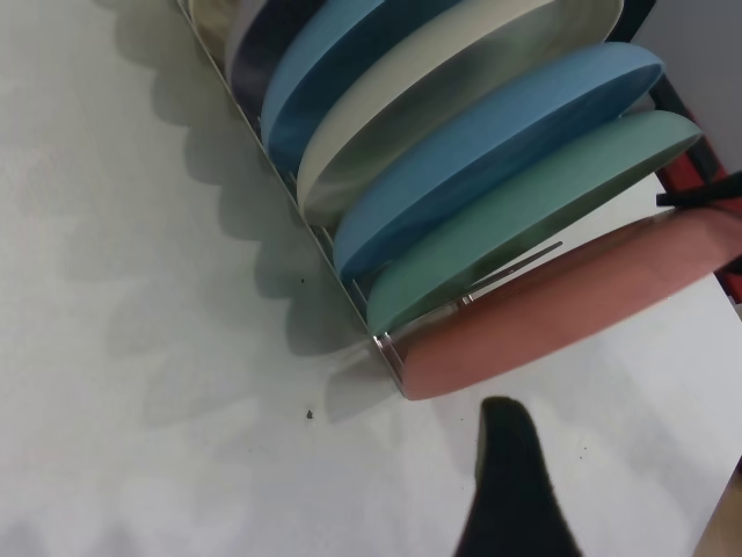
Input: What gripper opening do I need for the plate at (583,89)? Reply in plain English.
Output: The physical width of the plate at (583,89) comes out to 3.4 cm.
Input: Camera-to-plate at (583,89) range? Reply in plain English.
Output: From the viewpoint of this photo, the plate at (583,89) is 28.8 cm away.
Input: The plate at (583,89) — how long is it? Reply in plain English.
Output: The true length of the plate at (583,89), not its pixel size, is 16.4 cm.
